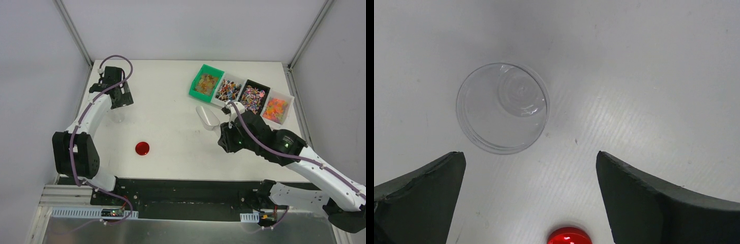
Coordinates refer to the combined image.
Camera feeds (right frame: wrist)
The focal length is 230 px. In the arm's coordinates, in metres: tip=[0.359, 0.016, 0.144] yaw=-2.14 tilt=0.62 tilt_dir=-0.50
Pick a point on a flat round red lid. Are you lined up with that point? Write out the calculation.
Flat round red lid: pixel (570, 241)
Where the gripper would land if lowered vertically: (535, 117)
Gap right in the image ≈ 0.046 m
Gap up in the image ≈ -0.161 m
Image right, in the arm's axes = (cos(yaw), sin(yaw)) = (cos(-2.14), sin(-2.14)) = (-0.539, -0.842)
Image up, in the arm's axes = (-sin(yaw), cos(yaw)) = (0.842, -0.539)
Move = gap right × image right + gap up × image up = 0.046 × (-0.539, -0.842) + (-0.161) × (0.842, -0.539) = (-0.160, 0.048) m
New position = tip + move = (0.359, 0.016) + (-0.160, 0.048) = (0.199, 0.064) m
Distance to move = √((-0.160)² + 0.048²) = 0.167 m
Lined up (within 0.02 m)? 0.167 ≥ 0.02, so no
